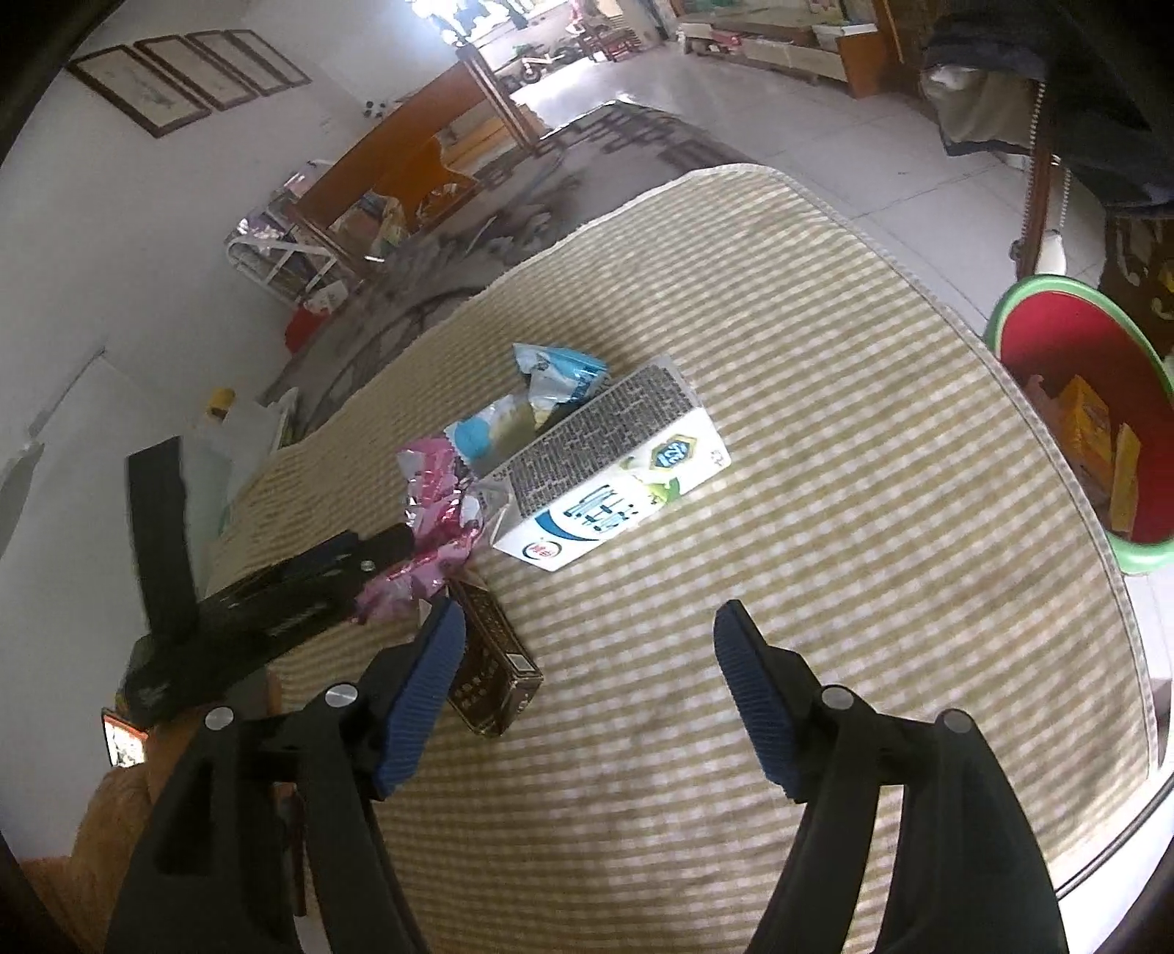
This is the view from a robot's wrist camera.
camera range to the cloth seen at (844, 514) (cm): 17.5
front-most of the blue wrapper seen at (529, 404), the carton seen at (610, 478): carton
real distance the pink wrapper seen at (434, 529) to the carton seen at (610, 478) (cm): 11.5
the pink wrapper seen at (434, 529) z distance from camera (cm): 24.4
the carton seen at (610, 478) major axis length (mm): 107
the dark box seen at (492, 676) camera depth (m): 0.211
